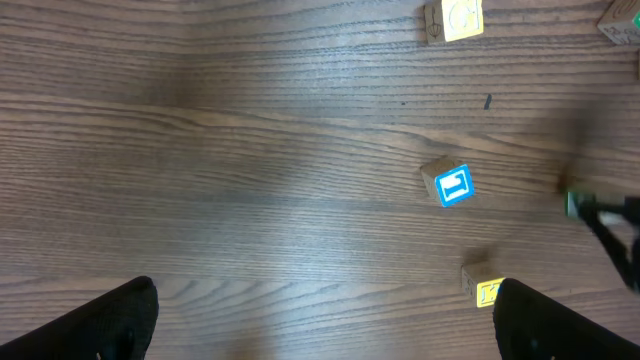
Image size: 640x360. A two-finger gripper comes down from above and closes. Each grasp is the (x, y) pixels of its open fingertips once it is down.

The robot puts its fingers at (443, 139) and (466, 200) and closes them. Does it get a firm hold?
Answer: Yes

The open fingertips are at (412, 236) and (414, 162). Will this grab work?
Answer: No

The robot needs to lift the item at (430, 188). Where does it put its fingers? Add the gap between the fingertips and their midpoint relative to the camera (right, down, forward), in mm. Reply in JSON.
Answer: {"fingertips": [[430, 141], [449, 212]], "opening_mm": 75, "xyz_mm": [109, -2, 297]}

